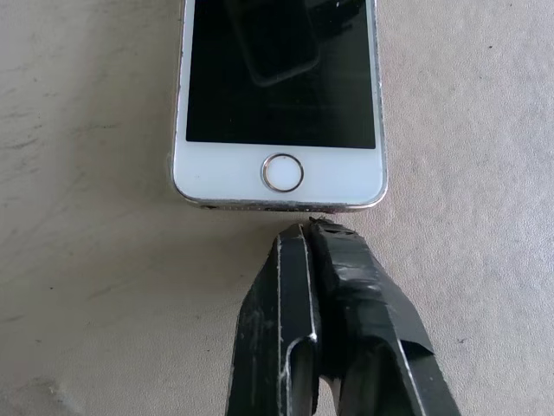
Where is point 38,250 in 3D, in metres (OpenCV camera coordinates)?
(-0.064, 0.012, 0.093)

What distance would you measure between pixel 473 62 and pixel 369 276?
96 mm

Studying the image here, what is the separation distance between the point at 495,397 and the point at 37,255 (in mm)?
139

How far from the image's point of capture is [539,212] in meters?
0.112

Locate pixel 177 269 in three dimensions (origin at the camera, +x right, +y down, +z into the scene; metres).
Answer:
(-0.027, 0.017, 0.096)

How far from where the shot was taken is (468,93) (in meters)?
0.115

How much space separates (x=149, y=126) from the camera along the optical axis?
101 mm

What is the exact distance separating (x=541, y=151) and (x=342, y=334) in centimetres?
10.6

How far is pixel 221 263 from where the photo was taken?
0.097 meters

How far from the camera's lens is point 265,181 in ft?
0.289

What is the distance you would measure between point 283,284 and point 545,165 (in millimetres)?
107

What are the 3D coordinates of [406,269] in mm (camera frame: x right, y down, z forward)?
(41, 19, 104)

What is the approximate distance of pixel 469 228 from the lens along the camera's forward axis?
0.108 meters

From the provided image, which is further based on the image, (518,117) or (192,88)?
(518,117)

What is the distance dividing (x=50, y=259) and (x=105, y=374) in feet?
0.114

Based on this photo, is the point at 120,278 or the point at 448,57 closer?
the point at 120,278

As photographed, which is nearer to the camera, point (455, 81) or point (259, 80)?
point (259, 80)

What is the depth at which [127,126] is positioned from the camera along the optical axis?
10.0cm

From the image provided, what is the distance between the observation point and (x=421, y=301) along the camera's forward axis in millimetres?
103

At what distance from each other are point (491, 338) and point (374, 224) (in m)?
0.051

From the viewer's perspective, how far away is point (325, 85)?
95 mm
